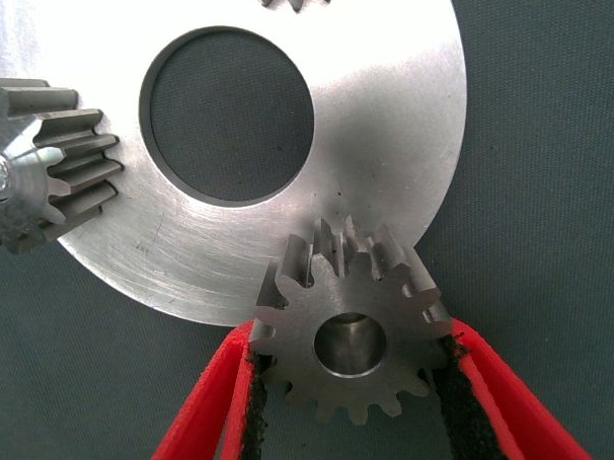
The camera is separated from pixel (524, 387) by 2.7 inches.
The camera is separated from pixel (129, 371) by 5.9 inches.
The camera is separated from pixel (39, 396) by 6.2 inches.
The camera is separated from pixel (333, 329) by 3.4 inches.
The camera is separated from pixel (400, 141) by 4.5 inches.
